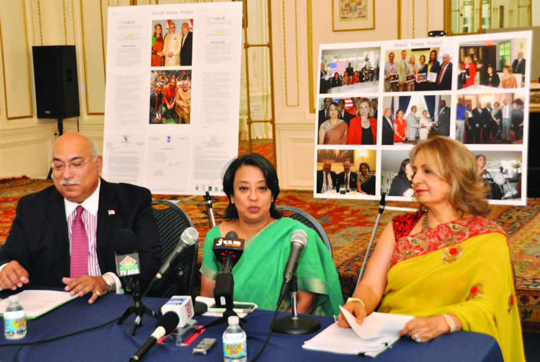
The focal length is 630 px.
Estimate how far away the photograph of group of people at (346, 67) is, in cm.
353.7
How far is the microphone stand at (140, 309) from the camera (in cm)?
187.9
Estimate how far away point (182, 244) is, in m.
1.76
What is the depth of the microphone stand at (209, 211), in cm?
363.5
